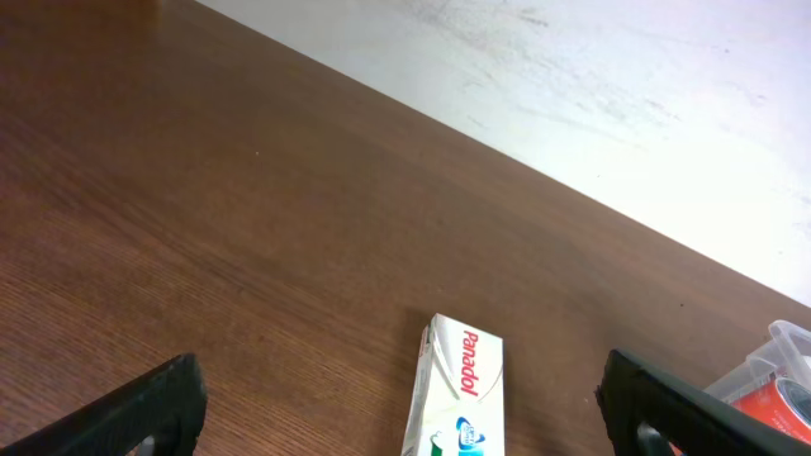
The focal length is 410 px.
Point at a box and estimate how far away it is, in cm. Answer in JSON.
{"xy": [458, 399], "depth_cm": 23.6}
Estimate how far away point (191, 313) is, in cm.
24.8
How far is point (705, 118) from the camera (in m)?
0.502
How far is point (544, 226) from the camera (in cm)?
48.5
